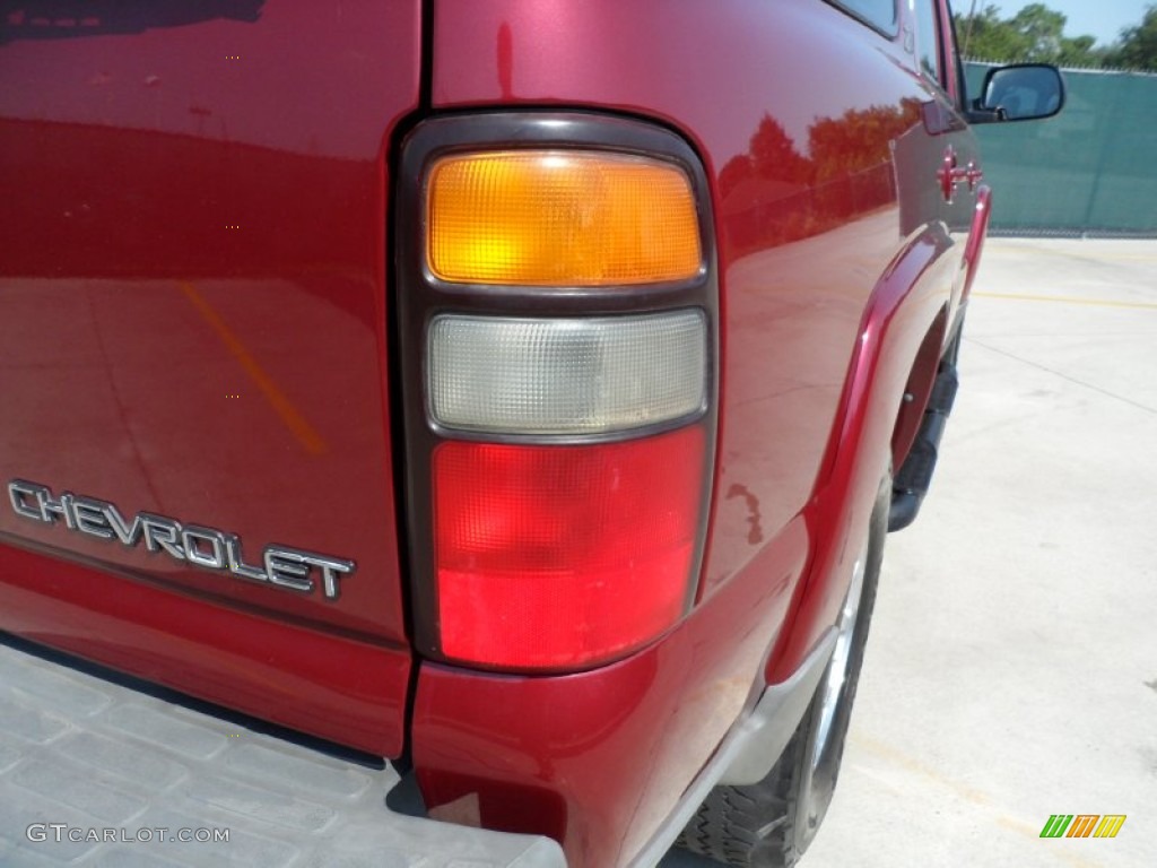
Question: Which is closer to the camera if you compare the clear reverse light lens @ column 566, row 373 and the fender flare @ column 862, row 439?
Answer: Comparing the clear reverse light lens @ column 566, row 373 and the fender flare @ column 862, row 439, the smaller distance from the camera belongs to the clear reverse light lens.

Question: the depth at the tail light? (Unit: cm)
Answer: The camera is separated from the tail light by 121 centimetres.

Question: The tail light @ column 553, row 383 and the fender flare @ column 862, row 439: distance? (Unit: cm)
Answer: distance from the tail light @ column 553, row 383 to the fender flare @ column 862, row 439 is roughly 61 centimetres

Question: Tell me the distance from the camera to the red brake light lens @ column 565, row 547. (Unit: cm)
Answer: The scene depth at the red brake light lens @ column 565, row 547 is 127 centimetres.

